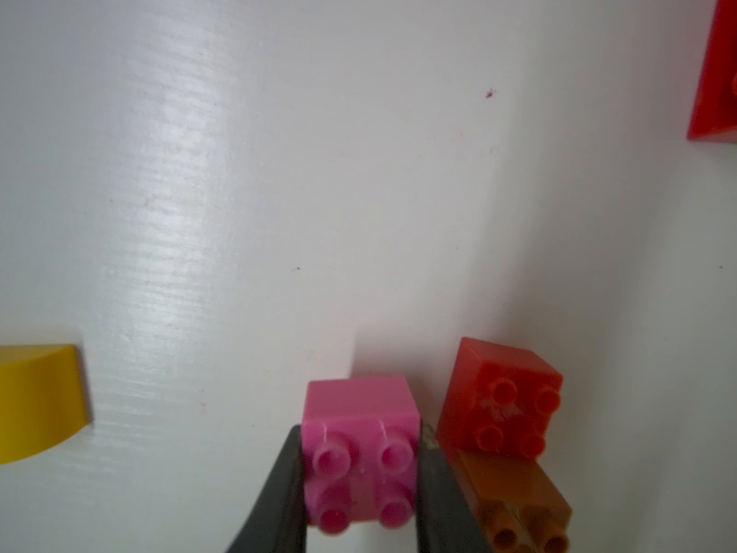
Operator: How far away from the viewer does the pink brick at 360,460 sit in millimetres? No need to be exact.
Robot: About 85 mm.
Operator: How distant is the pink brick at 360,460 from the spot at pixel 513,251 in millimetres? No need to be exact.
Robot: About 85 mm.
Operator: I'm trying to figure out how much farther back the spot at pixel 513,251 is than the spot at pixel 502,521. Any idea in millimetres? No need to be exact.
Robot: About 26 mm.
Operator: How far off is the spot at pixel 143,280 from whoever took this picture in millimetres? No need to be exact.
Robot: About 106 mm.
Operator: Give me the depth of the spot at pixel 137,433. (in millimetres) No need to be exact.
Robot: About 117 mm.
